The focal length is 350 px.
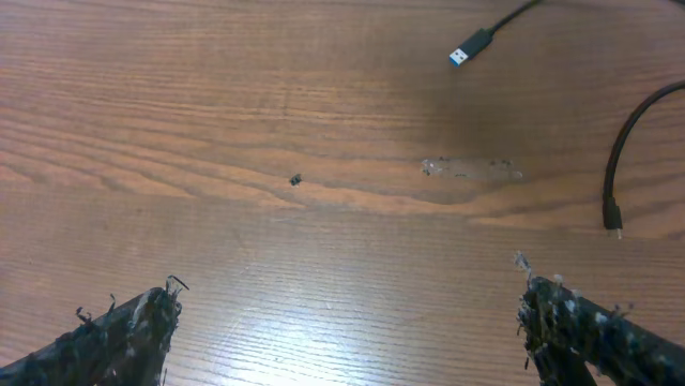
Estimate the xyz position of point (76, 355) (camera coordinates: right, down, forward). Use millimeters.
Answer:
(-47, 30, 62)

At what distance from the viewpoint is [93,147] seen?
0.346 metres

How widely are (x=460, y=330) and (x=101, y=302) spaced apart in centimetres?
32.2

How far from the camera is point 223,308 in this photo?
30.4 cm

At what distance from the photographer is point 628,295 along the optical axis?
0.858ft

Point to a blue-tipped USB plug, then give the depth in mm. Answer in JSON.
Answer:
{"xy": [468, 50], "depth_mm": 297}

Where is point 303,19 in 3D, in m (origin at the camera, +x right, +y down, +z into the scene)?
(-0.034, -0.165, 0.334)

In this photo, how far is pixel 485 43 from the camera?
0.982 feet

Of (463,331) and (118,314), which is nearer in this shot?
(118,314)

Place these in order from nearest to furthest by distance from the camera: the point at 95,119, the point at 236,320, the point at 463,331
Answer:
the point at 463,331, the point at 236,320, the point at 95,119

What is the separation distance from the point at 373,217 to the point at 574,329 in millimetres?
227

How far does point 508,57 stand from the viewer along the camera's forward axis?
30.0cm

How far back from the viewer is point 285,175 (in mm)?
314

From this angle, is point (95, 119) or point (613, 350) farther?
point (95, 119)

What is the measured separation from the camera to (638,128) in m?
0.277

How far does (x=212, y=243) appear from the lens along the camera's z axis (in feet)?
1.031

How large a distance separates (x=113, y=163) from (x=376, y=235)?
0.871 feet

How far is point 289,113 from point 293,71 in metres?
0.041
